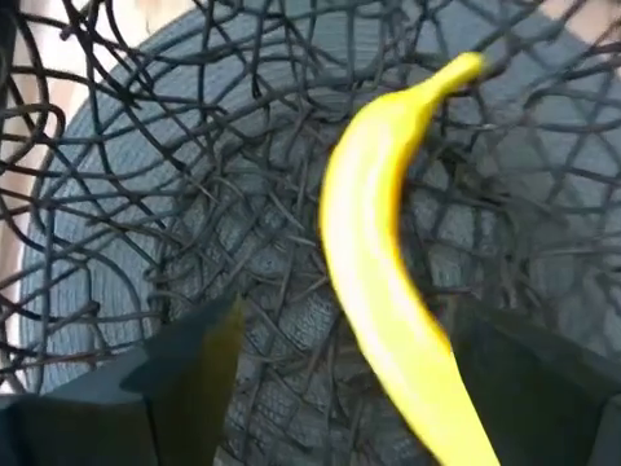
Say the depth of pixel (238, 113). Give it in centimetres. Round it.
It's 22 cm away.

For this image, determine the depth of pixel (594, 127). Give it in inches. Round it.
Estimated at 8 in.

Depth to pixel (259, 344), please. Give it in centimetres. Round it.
The depth is 22 cm.

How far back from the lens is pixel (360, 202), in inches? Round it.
About 7 in from the camera.

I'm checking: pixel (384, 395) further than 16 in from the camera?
No

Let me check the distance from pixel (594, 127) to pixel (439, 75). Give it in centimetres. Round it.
Best guess: 10 cm.

